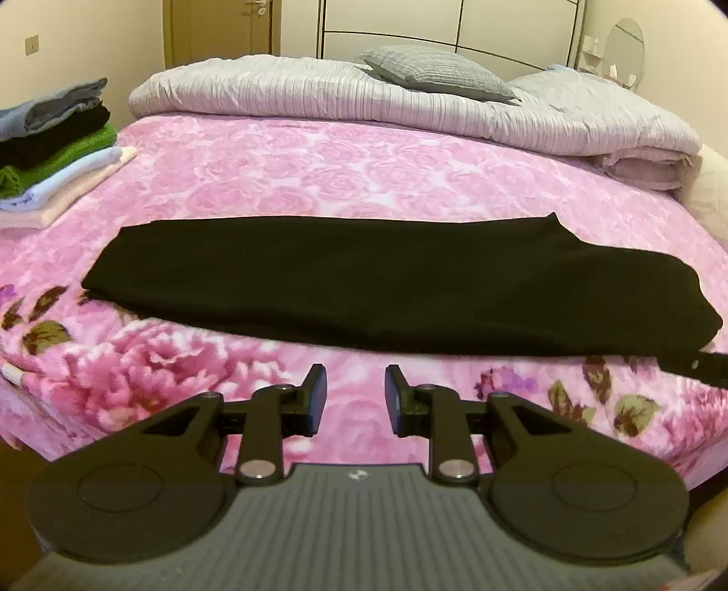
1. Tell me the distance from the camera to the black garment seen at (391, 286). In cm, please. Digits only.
33.4
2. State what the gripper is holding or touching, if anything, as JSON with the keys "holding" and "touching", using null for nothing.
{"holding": null, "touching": null}
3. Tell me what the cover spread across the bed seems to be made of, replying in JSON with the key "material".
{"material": "fabric"}
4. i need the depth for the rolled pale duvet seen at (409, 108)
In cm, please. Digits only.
77.1
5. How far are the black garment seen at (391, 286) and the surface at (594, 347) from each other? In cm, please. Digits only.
22.7
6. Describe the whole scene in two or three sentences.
An open black gripper faces a bed with a pink floral cover, on which a black piece of cloth is laid out. A stack of folded fabric items sits on the left, and a pale duvet with a grey pillow on it lies across the far side. Behind the bed are a wooden door and pale panels, with a rounded mirror-like object on the right.
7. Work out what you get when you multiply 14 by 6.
Multiplying 14 by 6 gives 84.
